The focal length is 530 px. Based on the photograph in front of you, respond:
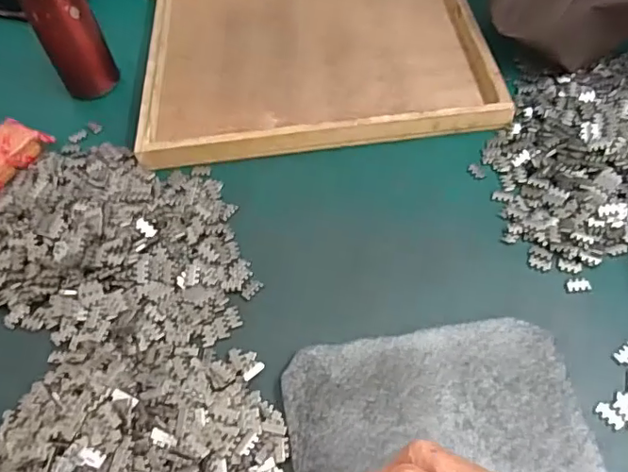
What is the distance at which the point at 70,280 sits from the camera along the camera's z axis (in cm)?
48.7

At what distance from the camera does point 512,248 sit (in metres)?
0.484

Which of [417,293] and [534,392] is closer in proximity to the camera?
[534,392]

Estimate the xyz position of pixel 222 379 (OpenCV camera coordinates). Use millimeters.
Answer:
(-73, 115, 432)

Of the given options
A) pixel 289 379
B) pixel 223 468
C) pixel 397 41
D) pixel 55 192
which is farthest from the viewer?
pixel 397 41

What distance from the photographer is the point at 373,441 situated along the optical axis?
0.392 m

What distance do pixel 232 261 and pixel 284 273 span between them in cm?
5.0

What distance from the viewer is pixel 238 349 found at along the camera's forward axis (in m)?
0.446

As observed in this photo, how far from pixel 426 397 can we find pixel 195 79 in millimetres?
449

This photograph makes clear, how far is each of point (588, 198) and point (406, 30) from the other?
1.109 ft

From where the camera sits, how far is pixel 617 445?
1.243 feet

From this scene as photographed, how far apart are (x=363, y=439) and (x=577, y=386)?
6.78 inches

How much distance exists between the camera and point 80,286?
483 millimetres

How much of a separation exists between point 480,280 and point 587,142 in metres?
0.189

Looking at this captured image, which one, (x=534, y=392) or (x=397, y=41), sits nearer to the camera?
(x=534, y=392)

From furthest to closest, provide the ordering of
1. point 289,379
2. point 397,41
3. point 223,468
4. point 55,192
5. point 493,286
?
point 397,41, point 55,192, point 493,286, point 289,379, point 223,468

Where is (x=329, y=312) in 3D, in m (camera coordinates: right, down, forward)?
(0.015, 0.067, 0.466)

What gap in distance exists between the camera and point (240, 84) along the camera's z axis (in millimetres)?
637

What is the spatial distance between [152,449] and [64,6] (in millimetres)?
466

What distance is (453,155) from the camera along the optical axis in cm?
56.0

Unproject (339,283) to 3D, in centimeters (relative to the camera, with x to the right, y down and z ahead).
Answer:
(2.4, 4.3, 47.7)

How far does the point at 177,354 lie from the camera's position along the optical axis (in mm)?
452

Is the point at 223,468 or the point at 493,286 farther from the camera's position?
the point at 493,286
